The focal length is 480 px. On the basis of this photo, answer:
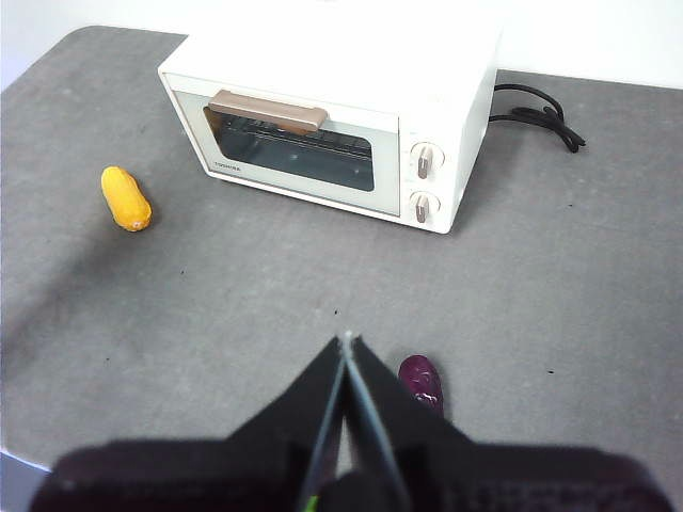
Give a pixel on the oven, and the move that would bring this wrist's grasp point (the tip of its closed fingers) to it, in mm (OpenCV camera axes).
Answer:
(336,111), offset (-14, -178, 378)

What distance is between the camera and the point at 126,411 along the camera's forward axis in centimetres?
53.3

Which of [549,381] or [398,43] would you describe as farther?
[398,43]

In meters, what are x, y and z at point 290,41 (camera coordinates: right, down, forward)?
(-0.070, -0.254, 0.575)

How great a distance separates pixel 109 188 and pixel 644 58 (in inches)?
32.62

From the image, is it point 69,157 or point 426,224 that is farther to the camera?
point 69,157

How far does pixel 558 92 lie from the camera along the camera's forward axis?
31.07 inches

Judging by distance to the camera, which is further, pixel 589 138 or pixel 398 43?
pixel 589 138

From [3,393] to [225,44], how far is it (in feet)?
1.59

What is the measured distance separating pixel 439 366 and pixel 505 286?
5.32 inches

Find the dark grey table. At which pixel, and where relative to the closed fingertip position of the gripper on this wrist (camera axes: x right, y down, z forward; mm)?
(212, 299), offset (-173, 31, 475)

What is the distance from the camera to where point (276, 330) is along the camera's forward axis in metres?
0.58

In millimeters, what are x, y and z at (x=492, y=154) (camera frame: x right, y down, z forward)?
(213, -150, 720)

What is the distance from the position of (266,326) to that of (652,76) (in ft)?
2.35

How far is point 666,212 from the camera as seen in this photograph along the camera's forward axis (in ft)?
2.07

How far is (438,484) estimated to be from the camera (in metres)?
0.05

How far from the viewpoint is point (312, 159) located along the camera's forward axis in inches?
24.62

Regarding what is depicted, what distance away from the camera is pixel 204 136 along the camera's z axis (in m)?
0.62

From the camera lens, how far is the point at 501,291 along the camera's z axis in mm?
584
